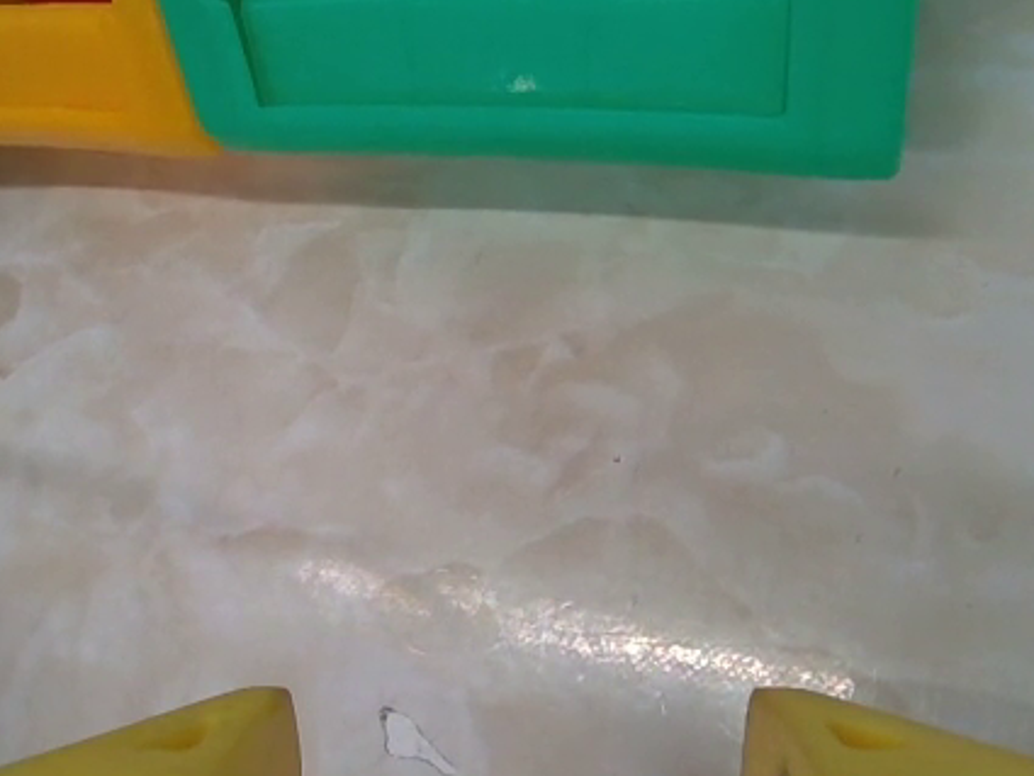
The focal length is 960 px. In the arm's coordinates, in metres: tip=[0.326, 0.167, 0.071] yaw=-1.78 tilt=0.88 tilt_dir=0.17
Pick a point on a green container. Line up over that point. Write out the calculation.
Green container: pixel (324, 30)
Spot straight below the gripper: (681, 728)
Offset right in the picture ~ -0.039 m
Offset up in the picture ~ 0.106 m
Picture right, in the arm's axes = (cos(yaw), sin(yaw)) = (cos(-1.78), sin(-1.78)) = (-0.208, -0.978)
Picture up, in the arm's axes = (-sin(yaw), cos(yaw)) = (0.978, -0.208)
Move = offset right * picture right + offset up * picture up = -0.039 * (-0.208, -0.978) + 0.106 * (0.978, -0.208) = (0.112, 0.016) m
Goal = tip + move = (0.326, 0.167) + (0.112, 0.016) = (0.438, 0.183) m
Distance to move = sqrt(0.112**2 + 0.016**2) = 0.113 m
Lined up already (within 0.02 m)? 0.113 >= 0.02, so no
